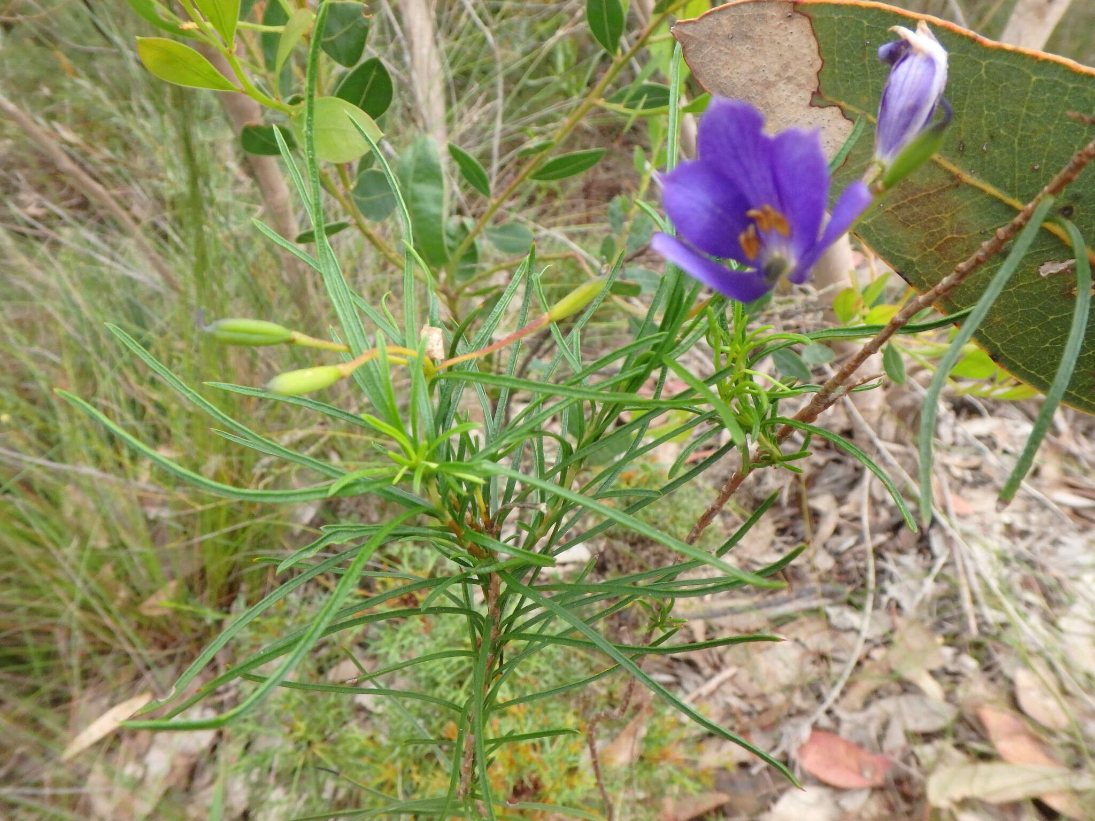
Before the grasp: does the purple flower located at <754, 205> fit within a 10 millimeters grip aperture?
Nope
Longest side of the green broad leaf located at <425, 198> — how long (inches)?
The overall length of the green broad leaf located at <425, 198> works out to 1.4 inches.
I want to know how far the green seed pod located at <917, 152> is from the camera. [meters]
In this image, the depth of the green seed pod located at <917, 152> is roughly 0.081 meters.
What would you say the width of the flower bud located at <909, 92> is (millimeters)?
The true width of the flower bud located at <909, 92> is 8 millimeters.
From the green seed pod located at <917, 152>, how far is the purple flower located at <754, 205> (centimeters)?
distance from the green seed pod located at <917, 152> to the purple flower located at <754, 205> is roughly 1.9 centimeters
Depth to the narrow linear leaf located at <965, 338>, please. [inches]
From the lens, the narrow linear leaf located at <965, 338> is about 3.5 inches away.
